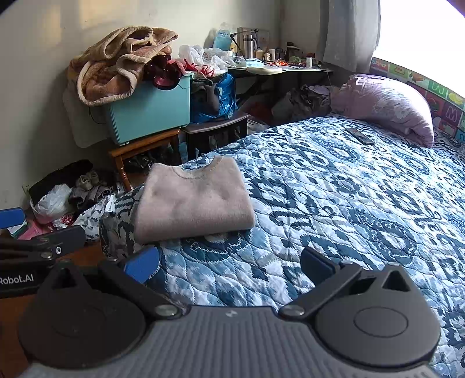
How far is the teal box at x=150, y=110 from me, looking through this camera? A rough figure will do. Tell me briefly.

96 centimetres from the camera.

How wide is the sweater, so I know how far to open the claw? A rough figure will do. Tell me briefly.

About 24 centimetres, judging by the image.

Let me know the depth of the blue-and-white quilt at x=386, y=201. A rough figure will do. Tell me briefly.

51 centimetres.

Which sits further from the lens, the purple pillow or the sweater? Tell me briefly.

That's the purple pillow.

